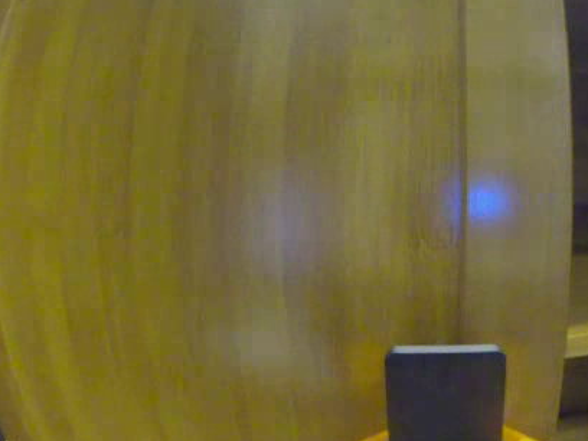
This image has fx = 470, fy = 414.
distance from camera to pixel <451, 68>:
14.3 centimetres
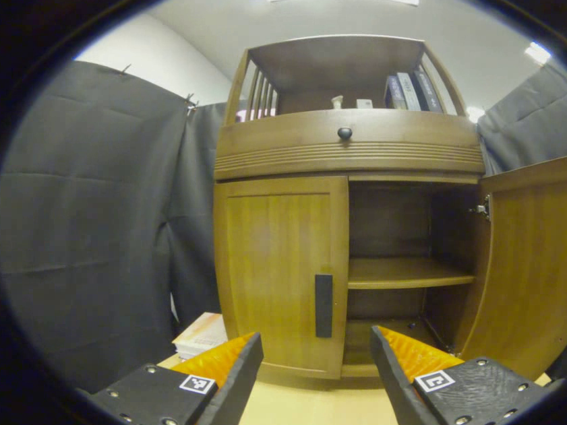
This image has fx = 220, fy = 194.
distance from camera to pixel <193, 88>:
146.5 centimetres
